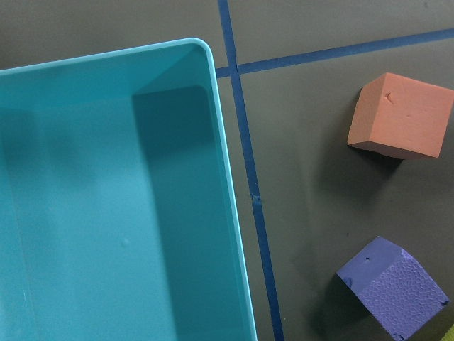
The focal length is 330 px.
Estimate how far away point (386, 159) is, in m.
0.343
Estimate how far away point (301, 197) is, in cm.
34.5
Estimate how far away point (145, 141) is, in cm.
34.3
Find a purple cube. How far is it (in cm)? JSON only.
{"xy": [386, 278], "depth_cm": 29.0}
